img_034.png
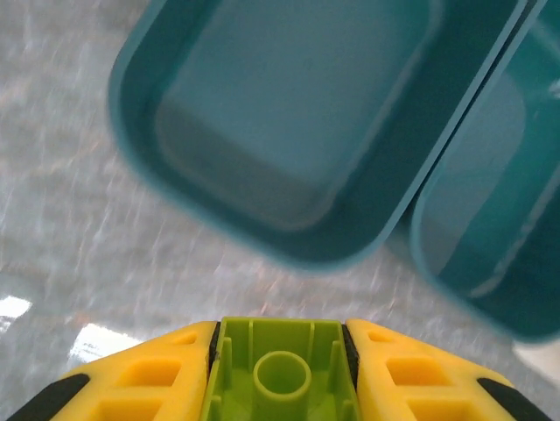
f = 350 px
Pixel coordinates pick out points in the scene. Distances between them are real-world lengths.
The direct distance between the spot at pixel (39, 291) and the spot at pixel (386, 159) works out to 24.2 cm.
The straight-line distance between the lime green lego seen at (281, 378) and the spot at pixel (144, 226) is 16.7 cm.
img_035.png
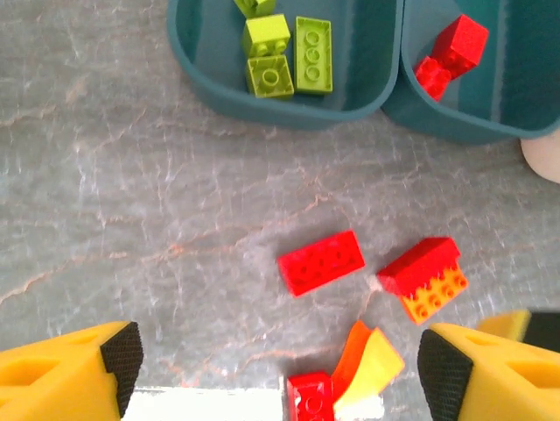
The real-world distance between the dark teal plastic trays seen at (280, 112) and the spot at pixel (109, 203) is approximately 14.4 cm.
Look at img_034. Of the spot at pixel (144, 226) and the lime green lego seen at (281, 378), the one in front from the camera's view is the lime green lego seen at (281, 378).
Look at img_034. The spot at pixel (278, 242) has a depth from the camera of 20.4 cm.
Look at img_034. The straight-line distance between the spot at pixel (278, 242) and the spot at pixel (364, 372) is 14.1 cm.
